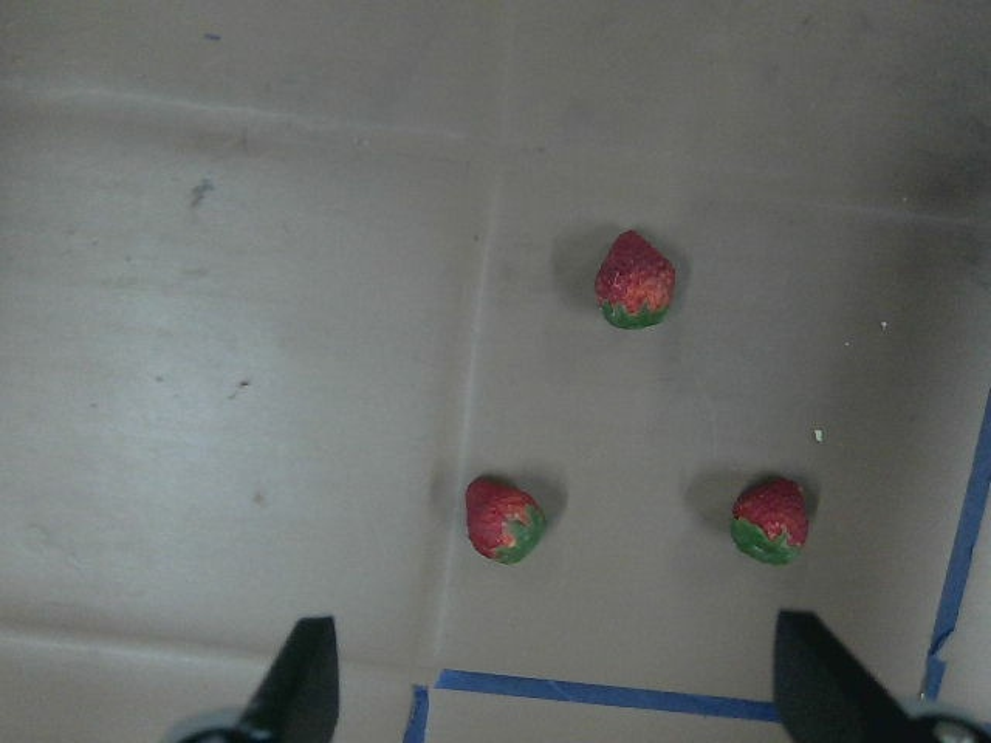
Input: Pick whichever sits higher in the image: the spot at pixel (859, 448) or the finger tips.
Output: The spot at pixel (859, 448).
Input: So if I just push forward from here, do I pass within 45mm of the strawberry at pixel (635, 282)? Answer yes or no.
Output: No.
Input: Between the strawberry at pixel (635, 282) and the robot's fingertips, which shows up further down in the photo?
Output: The robot's fingertips.
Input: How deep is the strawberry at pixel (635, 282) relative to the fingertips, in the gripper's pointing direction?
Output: Roughly 126mm.
